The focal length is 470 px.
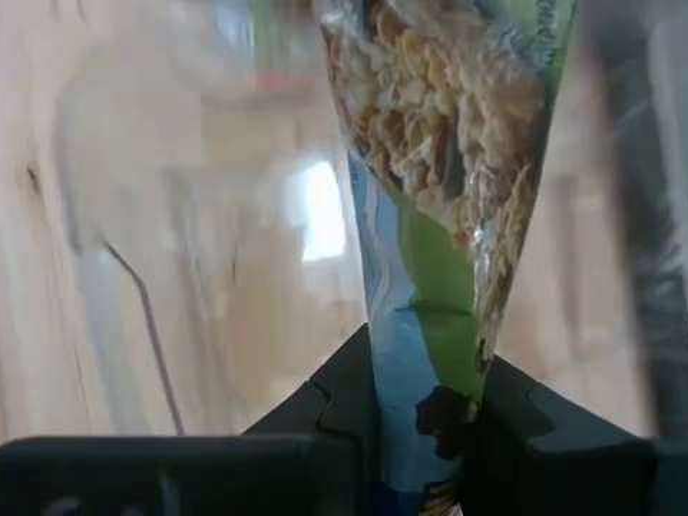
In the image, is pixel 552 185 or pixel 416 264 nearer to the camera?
pixel 416 264

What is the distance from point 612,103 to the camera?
266 millimetres

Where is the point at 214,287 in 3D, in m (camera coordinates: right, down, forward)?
(-0.060, 0.014, 0.219)

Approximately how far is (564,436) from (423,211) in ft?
0.109

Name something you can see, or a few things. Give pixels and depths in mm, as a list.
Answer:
- granola bar (455, 158): 58 mm

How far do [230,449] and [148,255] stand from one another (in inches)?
7.73

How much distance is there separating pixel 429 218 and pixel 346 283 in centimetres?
17.1

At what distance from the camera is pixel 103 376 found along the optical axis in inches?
8.17

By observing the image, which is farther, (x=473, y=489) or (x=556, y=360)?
(x=556, y=360)

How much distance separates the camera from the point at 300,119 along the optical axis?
0.760 ft

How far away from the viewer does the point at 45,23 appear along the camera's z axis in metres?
0.211

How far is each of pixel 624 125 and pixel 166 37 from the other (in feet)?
0.824

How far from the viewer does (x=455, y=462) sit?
72 mm

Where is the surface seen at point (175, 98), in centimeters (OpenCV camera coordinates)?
(-7.8, -7.5, 22.0)

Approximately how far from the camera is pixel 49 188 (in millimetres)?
207

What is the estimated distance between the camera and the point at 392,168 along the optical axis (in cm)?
6.1

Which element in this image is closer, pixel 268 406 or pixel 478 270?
pixel 478 270

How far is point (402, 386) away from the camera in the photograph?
0.068m
